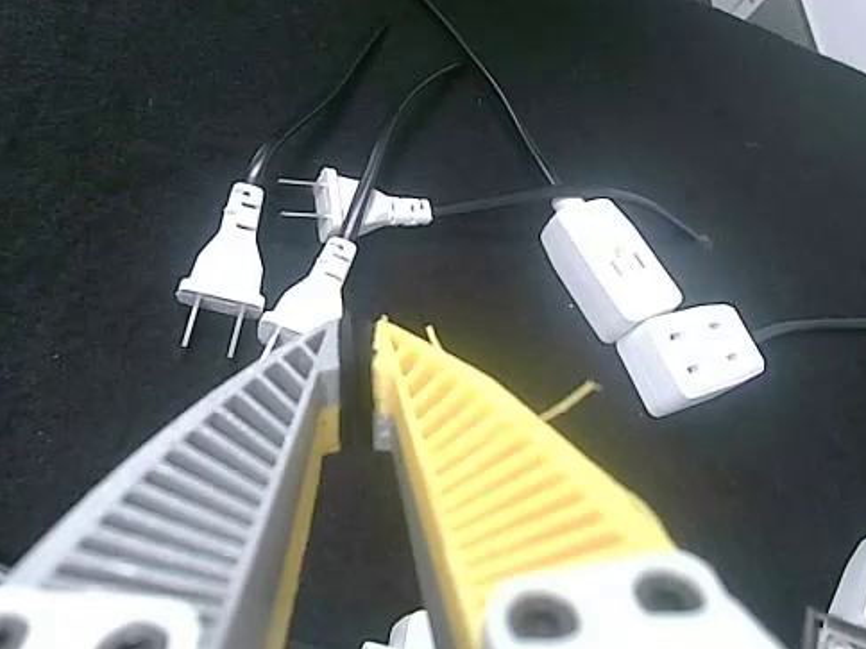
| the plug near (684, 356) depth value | 27 centimeters |
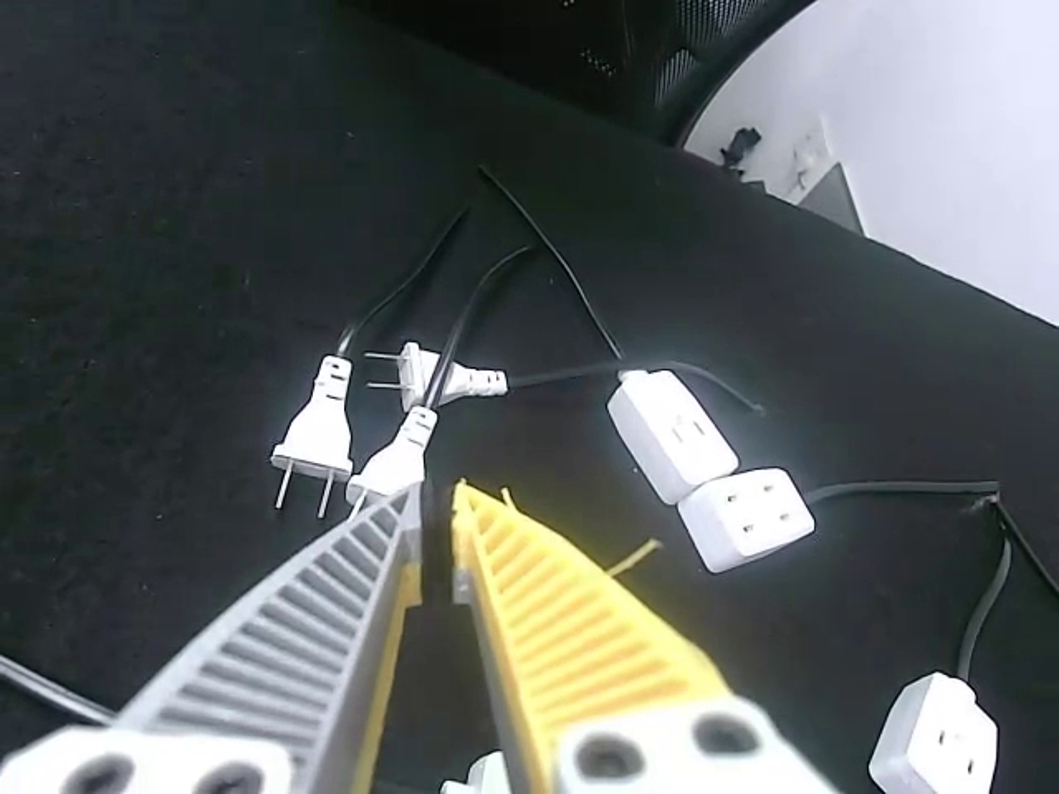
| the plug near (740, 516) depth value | 27 centimeters |
